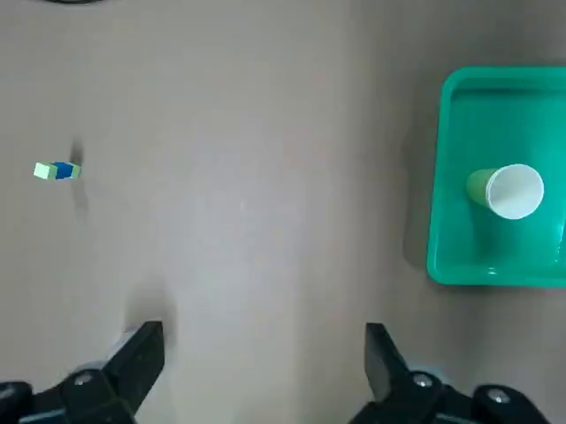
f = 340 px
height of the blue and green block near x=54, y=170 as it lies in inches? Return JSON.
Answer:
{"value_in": 2.8}
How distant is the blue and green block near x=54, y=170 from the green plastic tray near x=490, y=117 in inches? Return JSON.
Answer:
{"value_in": 26.9}
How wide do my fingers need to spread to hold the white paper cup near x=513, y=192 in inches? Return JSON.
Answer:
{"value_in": 2.7}
